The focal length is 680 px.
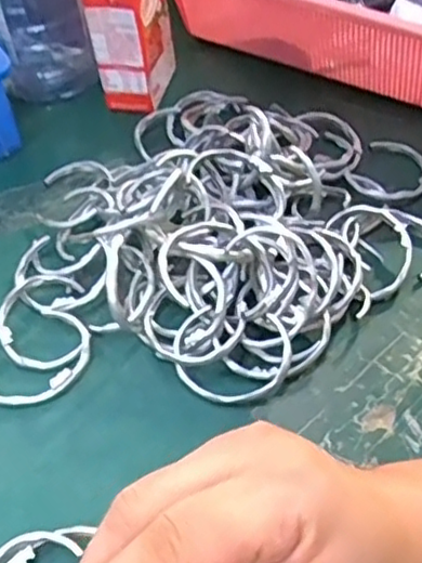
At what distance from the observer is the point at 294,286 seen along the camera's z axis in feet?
1.263

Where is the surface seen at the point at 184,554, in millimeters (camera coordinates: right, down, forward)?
(-7, 71, 174)

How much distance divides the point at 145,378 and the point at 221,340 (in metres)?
0.049

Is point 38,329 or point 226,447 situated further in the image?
point 38,329

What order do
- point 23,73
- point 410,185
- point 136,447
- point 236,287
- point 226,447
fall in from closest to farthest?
point 226,447
point 136,447
point 236,287
point 410,185
point 23,73

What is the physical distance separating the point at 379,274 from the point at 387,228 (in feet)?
0.103

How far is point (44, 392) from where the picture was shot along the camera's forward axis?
383 millimetres

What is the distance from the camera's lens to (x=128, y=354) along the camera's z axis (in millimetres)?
404

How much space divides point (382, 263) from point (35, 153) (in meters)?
0.279

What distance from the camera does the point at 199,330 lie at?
0.387m

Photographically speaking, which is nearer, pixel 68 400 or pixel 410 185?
pixel 68 400

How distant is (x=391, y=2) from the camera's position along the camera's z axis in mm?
571

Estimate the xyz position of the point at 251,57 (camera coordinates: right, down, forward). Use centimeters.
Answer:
(3.5, -18.5, 58.6)

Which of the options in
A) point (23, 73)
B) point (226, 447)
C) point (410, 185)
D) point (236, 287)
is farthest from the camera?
point (23, 73)

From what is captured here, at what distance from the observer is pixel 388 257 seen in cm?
43.5

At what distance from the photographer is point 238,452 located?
200 mm

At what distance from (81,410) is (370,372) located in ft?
0.539

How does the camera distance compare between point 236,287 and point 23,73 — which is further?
point 23,73

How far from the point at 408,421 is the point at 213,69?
14.58 inches

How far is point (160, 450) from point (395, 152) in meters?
0.281

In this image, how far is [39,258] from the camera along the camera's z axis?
45.5cm

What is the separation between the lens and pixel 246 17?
54.3 centimetres

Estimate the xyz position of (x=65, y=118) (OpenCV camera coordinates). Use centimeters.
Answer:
(-11.4, -12.7, 55.9)
